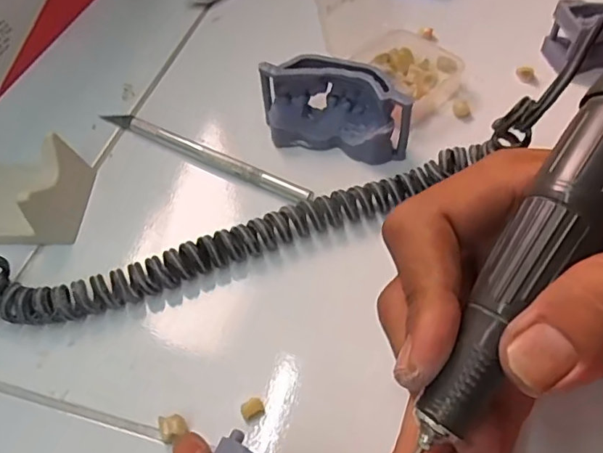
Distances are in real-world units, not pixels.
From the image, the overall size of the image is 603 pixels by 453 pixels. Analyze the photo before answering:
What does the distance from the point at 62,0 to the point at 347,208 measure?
0.250 metres

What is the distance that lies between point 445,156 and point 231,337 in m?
0.129

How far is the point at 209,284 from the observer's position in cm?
25.7

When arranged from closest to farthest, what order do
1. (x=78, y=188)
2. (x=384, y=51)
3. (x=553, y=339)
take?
(x=553, y=339) → (x=78, y=188) → (x=384, y=51)

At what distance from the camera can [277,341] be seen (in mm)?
242

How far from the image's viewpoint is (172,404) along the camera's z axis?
23.0 centimetres

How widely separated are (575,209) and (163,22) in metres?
0.452

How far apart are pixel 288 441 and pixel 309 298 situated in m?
0.061

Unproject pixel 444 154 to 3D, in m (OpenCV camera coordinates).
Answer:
(0.068, -0.034, 0.264)

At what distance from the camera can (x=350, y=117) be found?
0.967ft

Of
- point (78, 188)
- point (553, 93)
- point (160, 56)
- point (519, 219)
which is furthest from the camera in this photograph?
point (160, 56)

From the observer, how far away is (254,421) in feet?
0.729

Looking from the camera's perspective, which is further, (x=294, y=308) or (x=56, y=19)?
(x=56, y=19)

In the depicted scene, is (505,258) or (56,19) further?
(56,19)

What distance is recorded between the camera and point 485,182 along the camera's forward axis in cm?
18.0

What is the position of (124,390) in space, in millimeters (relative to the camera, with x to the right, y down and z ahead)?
(-72, 67, 233)

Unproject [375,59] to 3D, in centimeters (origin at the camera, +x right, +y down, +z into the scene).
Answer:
(4.5, -10.1, 33.5)

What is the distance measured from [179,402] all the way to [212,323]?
0.035 m

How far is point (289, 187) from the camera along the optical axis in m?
0.283

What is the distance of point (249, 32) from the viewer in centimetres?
40.0

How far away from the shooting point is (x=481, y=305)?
0.525 feet

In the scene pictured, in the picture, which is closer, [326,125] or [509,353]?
[509,353]

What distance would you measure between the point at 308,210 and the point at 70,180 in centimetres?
12.0
